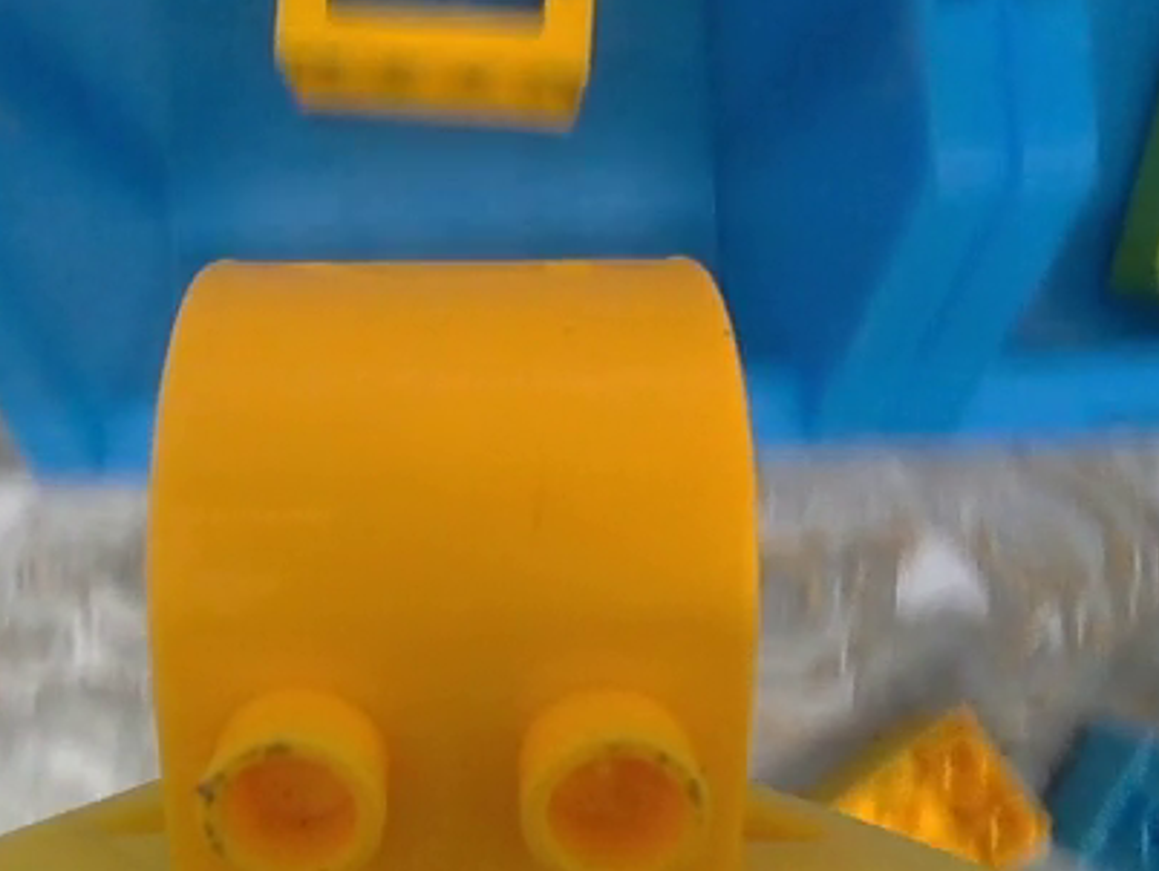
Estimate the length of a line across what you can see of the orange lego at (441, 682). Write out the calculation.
Physical size ≈ 3.2 cm
Opposite edges: (157, 682), (751, 682)
Apparent size = 751 - 157 = 594 px
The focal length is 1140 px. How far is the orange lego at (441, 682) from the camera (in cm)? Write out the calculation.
Distance from the camera = focal length × physical size / apparent size = 1140 × 3.2 / 594 = 6.1 cm
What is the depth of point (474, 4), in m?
0.259
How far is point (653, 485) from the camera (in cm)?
5.9
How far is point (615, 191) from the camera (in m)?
0.258
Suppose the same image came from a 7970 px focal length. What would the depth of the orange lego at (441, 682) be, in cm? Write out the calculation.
Distance from the camera = focal length × physical size / apparent size = 7970 × 3.2 / 594 = 42.9 cm
